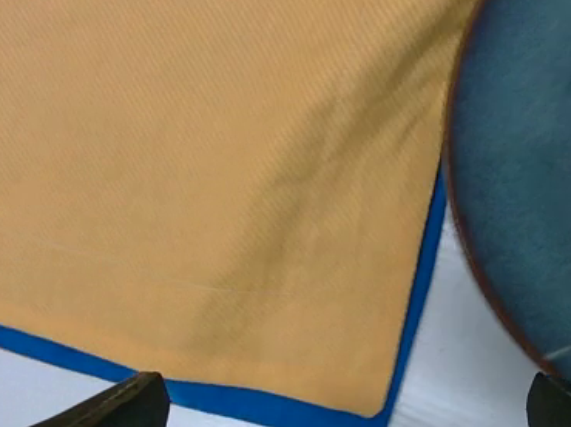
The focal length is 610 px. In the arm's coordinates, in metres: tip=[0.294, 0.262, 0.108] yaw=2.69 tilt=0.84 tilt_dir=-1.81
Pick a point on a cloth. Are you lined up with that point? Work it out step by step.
Cloth: pixel (144, 153)
Going straight down, the gripper lands at: (402, 343)
Offset right in the image ≈ -0.113 m
Offset up in the image ≈ 0.081 m
Image right, in the arm's axes = (cos(yaw), sin(yaw)) = (cos(2.69), sin(2.69)) = (-0.900, 0.436)
Image up, in the arm's axes = (-sin(yaw), cos(yaw)) = (-0.436, -0.900)
Move = offset right · image right + offset up · image up = -0.113 · (-0.900, 0.436) + 0.081 · (-0.436, -0.900) = (0.066, -0.122) m
New position = tip + move = (0.294, 0.262) + (0.066, -0.122) = (0.360, 0.140) m
Distance to move = √(0.066² + (-0.122)²) = 0.139 m
Lined up (within 0.02 m)? 0.139 ≥ 0.02, so no
